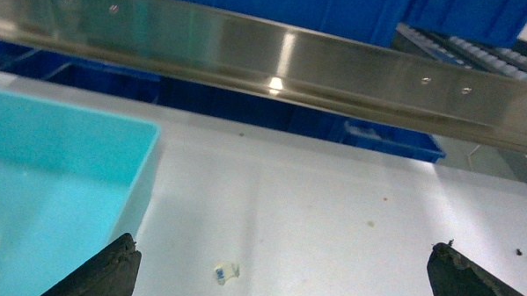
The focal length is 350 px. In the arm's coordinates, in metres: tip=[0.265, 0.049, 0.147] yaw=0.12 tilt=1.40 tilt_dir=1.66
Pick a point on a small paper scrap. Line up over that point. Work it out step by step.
Small paper scrap: at (226, 272)
Where the gripper would land: below the image
Offset right in the image ≈ 0.001 m
Offset up in the image ≈ 0.145 m
Image right, in the arm's axes = (cos(yaw), sin(yaw)) = (cos(0.12), sin(0.12)) = (0.993, 0.120)
Image up, in the arm's axes = (-sin(yaw), cos(yaw)) = (-0.120, 0.993)
Move = offset right × image right + offset up × image up = 0.001 × (0.993, 0.120) + 0.145 × (-0.120, 0.993) = (-0.016, 0.144) m
Target = tip + move = (0.265, 0.049) + (-0.016, 0.144) = (0.249, 0.193) m
Length of the move = √((-0.016)² + 0.144²) = 0.145 m
Lined up to begin with (within 0.02 m)? 0.145 ≥ 0.02, so no
